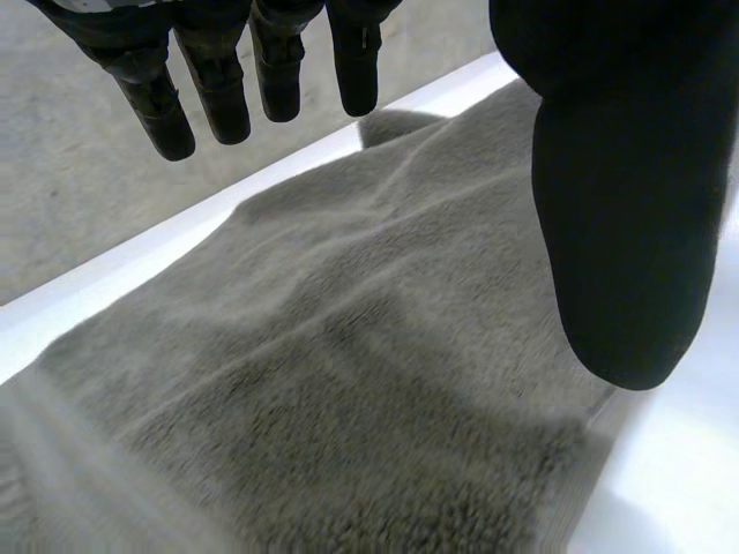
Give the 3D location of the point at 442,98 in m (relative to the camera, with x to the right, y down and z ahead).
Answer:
(0.125, -0.317, 0.785)

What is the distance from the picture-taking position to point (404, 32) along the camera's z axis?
846 mm

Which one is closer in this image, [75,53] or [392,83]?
[75,53]

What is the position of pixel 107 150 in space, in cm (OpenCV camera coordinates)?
(-37.1, -18.4, 63.6)

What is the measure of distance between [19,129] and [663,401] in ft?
2.456

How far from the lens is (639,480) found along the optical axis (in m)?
0.233

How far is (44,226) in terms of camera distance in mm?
617

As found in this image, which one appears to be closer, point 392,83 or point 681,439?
point 681,439

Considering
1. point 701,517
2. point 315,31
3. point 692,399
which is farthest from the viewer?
point 315,31

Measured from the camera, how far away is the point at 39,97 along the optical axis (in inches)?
22.90

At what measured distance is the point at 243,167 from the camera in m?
0.744

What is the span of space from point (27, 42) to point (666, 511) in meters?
0.785

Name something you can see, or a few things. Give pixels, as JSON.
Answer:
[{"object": "towel", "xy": [348, 382]}]

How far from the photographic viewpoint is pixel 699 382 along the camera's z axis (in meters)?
0.272

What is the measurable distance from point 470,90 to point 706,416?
26.03 inches

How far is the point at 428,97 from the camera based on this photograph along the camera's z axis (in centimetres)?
82.0

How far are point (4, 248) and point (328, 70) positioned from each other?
0.556 meters

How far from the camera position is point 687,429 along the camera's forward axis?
25.0 centimetres
